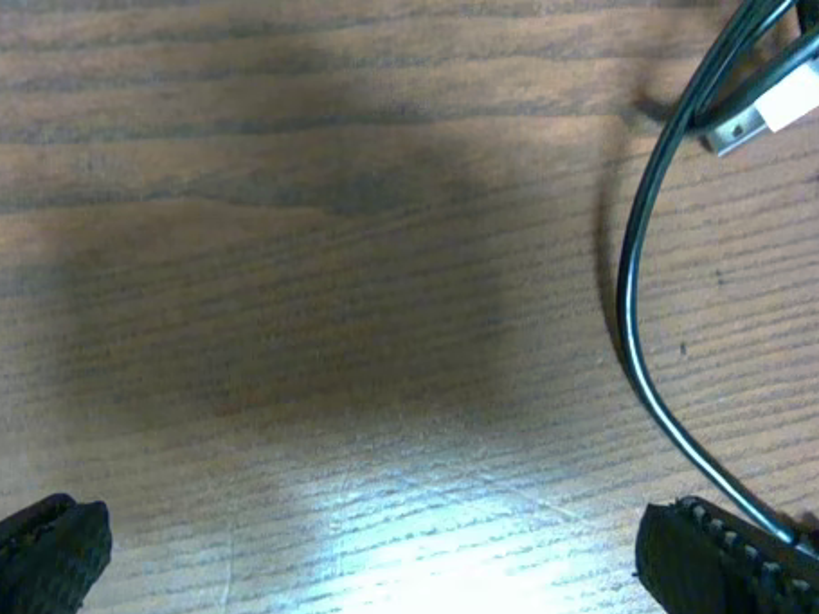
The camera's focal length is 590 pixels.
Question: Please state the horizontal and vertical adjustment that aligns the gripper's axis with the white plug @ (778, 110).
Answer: 9.7cm to the right, 5.7cm up.

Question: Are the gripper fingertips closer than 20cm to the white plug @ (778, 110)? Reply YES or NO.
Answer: YES.

